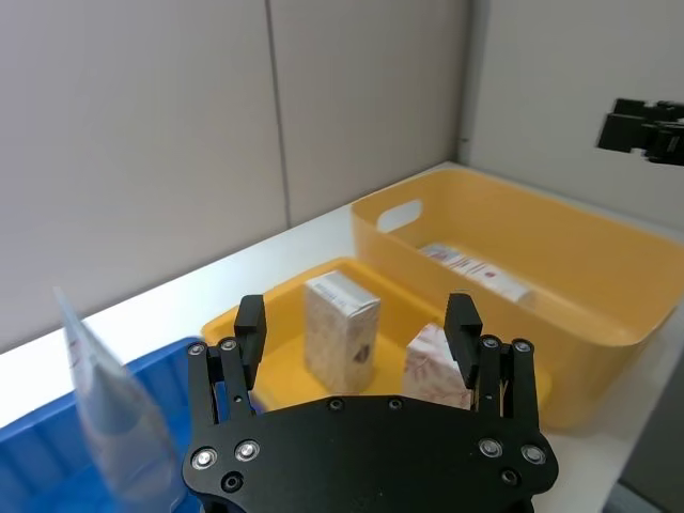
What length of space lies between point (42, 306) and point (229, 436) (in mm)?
441

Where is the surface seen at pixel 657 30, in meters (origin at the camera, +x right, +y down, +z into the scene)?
(0.457, -0.328, 0.602)

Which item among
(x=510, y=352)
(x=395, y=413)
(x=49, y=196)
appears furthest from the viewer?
(x=49, y=196)

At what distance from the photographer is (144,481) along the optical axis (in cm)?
25.8

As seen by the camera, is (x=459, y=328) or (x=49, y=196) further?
(x=49, y=196)

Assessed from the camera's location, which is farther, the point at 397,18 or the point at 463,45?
the point at 463,45

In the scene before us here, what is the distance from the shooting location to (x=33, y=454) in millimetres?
289

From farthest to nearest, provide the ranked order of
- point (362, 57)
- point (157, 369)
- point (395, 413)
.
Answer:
point (362, 57)
point (157, 369)
point (395, 413)

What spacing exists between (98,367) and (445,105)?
815 mm

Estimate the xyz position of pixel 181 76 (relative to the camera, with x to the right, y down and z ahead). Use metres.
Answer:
(-0.177, -0.200, 0.462)

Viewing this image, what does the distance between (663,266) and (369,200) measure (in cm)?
31.3

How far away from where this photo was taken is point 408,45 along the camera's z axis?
70.7 cm

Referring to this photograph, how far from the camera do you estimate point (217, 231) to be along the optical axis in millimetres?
589

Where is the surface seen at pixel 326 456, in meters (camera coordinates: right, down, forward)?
(-0.004, 0.052, 0.110)

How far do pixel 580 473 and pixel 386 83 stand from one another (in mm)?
609

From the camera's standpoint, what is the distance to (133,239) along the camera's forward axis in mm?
499

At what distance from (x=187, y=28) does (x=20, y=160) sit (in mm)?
214

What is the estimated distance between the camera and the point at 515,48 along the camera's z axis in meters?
0.755

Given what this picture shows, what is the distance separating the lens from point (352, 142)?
71.0 centimetres

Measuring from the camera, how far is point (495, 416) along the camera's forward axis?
0.120 m

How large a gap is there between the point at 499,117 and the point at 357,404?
83.3cm

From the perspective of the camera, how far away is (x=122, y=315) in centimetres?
47.4

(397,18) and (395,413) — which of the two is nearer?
(395,413)
